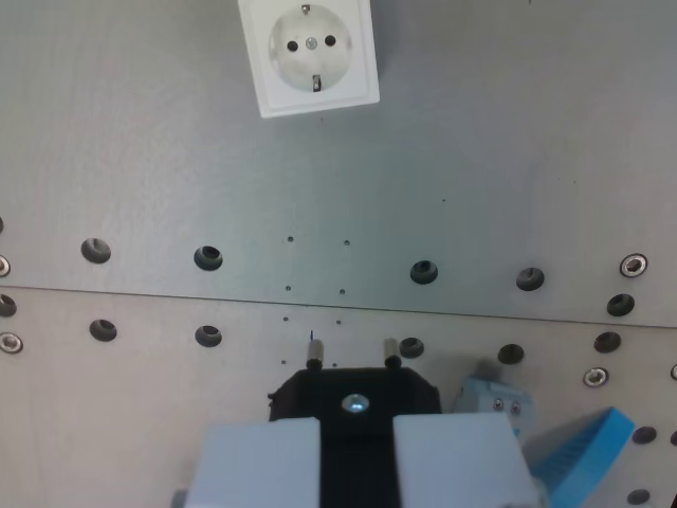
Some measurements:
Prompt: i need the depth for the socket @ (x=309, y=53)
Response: It's roughly 322 mm from the lens.

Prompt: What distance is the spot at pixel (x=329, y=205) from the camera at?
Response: I'd estimate 397 mm.

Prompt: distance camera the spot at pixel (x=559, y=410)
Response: I'd estimate 478 mm.

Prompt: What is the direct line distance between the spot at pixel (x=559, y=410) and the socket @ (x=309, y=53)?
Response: 319 mm

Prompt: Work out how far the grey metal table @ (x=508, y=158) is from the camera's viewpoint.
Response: 386 mm from the camera.

